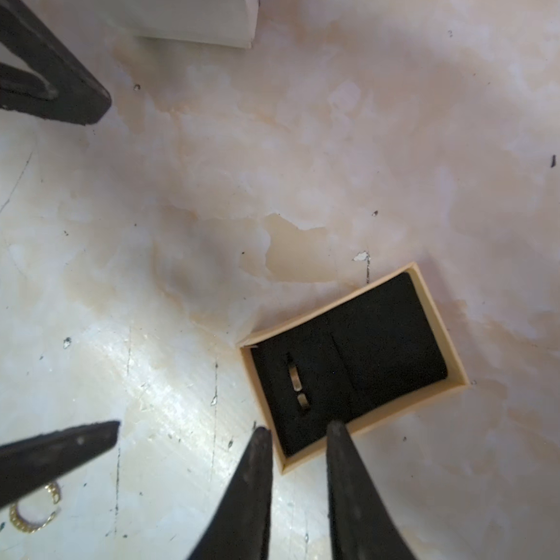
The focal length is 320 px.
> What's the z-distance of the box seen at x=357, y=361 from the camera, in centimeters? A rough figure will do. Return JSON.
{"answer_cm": 13}
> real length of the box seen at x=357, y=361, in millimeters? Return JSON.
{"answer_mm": 79}
